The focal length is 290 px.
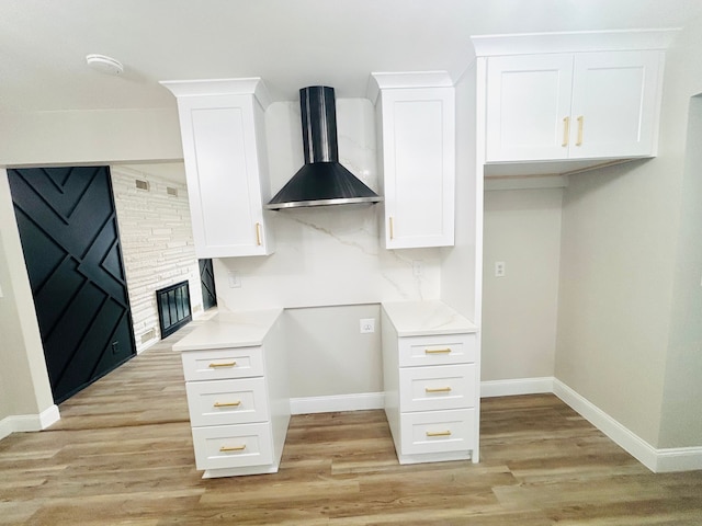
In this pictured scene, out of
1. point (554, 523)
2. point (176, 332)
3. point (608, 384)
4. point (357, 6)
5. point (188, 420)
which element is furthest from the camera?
point (176, 332)

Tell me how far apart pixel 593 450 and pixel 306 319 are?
7.03 ft

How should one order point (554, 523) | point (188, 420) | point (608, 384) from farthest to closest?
1. point (188, 420)
2. point (608, 384)
3. point (554, 523)

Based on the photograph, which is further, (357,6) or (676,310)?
(676,310)

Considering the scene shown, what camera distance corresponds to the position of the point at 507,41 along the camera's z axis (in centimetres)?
146

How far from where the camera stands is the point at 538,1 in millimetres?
1240

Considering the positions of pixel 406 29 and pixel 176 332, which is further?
pixel 176 332

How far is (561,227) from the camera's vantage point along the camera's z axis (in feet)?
7.59

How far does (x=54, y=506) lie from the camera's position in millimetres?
1654

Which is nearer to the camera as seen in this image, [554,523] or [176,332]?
[554,523]

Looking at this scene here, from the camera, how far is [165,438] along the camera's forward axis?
2182mm

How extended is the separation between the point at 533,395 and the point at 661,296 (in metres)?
1.29

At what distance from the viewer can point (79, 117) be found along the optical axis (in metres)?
2.04

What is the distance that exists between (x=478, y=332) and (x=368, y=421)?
1173 millimetres

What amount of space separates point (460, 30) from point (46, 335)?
4.12m

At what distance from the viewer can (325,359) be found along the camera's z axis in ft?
7.82

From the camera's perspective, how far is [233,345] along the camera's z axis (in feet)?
5.40

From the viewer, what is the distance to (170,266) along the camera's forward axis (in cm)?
464

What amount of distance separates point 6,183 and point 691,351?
4.76 meters

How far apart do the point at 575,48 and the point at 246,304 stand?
2.62 m

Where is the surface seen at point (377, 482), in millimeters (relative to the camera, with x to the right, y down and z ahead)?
(160, 1309, 1708)

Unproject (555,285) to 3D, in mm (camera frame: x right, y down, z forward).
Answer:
(1695, 186, 2377)

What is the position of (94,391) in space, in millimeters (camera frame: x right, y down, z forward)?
(-2629, 1323, 2945)
